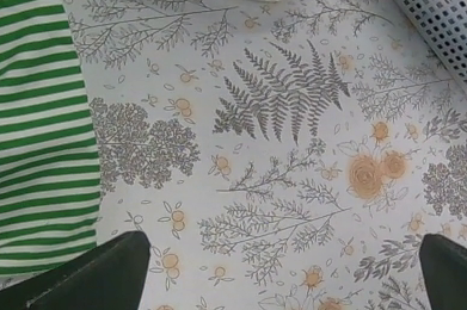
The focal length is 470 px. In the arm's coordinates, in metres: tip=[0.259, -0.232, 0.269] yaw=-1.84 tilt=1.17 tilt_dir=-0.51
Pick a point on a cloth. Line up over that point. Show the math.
Cloth: at (8, 192)
Spot straight below the gripper: (127, 274)
Gap right in the image ≈ -0.086 m
Gap up in the image ≈ 0.047 m
Image right, in the arm's axes = (cos(yaw), sin(yaw)) = (cos(-1.84), sin(-1.84)) = (-0.266, -0.964)
Image up, in the arm's axes = (-sin(yaw), cos(yaw)) = (0.964, -0.266)
Move = gap right × image right + gap up × image up = -0.086 × (-0.266, -0.964) + 0.047 × (0.964, -0.266) = (0.068, 0.070) m
Target = tip + move = (0.259, -0.232) + (0.068, 0.070) = (0.327, -0.162) m
Distance to move = √(0.068² + 0.070²) = 0.098 m
Lined up to begin with (within 0.02 m)? 0.098 ≥ 0.02, so no
